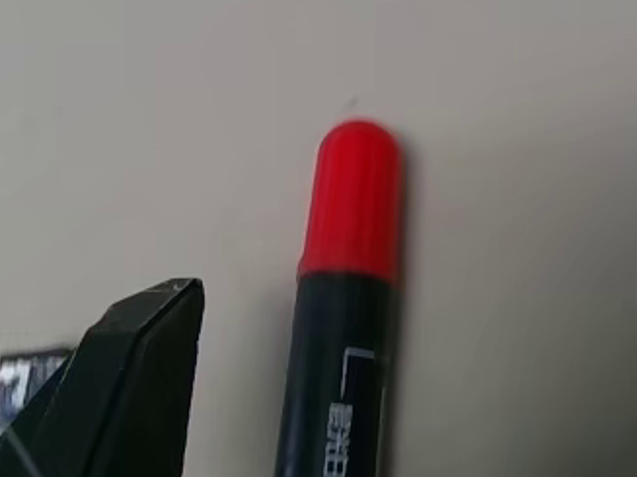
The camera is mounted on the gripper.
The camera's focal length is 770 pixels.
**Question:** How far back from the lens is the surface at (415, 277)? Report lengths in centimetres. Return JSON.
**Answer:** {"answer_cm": 15.2}

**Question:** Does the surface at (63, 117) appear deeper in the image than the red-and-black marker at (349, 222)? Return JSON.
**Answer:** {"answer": true}

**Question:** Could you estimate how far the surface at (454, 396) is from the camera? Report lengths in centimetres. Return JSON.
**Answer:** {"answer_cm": 14.2}

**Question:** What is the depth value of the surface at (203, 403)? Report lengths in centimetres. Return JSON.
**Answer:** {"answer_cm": 15.2}

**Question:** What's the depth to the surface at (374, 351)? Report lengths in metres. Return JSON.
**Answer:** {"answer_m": 0.144}

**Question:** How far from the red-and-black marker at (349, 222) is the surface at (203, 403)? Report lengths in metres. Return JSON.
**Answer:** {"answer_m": 0.046}

